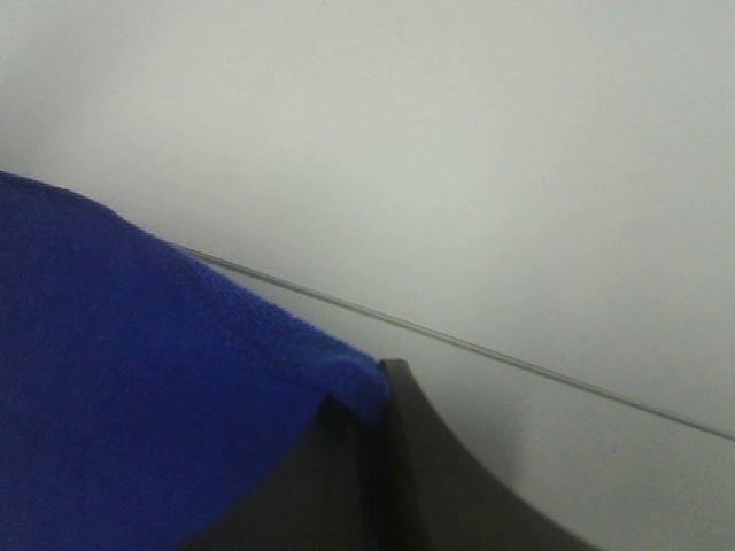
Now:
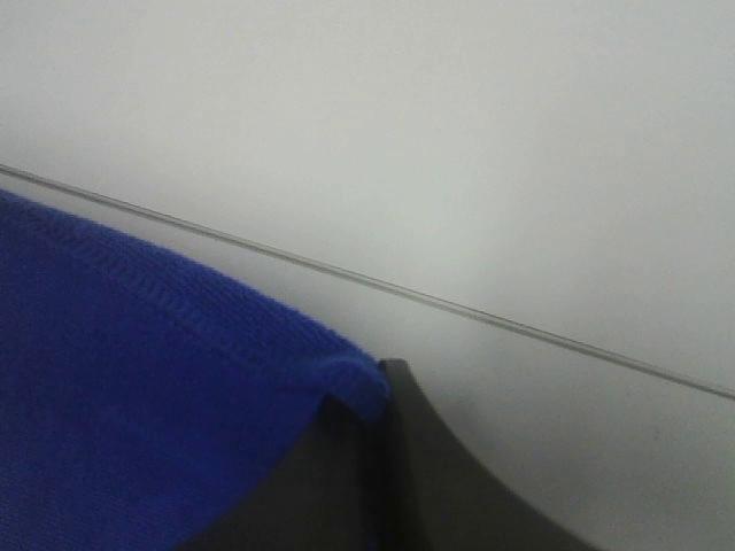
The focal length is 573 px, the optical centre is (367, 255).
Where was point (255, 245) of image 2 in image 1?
[302, 282]
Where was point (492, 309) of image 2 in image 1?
[493, 338]
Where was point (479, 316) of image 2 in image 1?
[483, 344]
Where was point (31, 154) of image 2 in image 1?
[118, 204]
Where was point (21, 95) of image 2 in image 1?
[107, 153]
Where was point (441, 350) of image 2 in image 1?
[452, 371]
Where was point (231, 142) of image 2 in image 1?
[281, 197]
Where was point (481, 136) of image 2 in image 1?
[486, 195]
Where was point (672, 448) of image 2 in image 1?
[633, 452]
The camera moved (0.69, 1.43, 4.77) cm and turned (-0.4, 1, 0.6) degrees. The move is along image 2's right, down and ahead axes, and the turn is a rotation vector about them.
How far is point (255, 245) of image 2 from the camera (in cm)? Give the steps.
In image 1: (302, 282)
Lens distortion: small
With the camera's turn undone = (302, 282) rotated by (0.4, -1, -0.6) degrees = (292, 279)
Shift in x = 292 - 255 = 37 px
Pixels from centre = 292 - 367 = -75 px
Depth = (focal length · move right - pixels from centre · move ahead) / shift = (573 · 0.69 - (-75) · 4.77) / 37 = (395.37 - (-357.75)) / 37 = 753.12 / 37 = 20.4 cm
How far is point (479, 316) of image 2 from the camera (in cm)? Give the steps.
In image 1: (483, 344)
Lens distortion: small
With the camera's turn undone = (483, 344) rotated by (0.4, -1, -0.6) degrees = (473, 338)
Shift in y = 338 - 316 = 22 px
Pixels from centre = 338 - 255 = 83 px
Depth = (focal length · move down - pixels from centre · move ahead) / shift = (573 · 1.43 - 83 · 4.77) / 22 = (819.39 - 395.91) / 22 = 423.48 / 22 = 19.2 cm
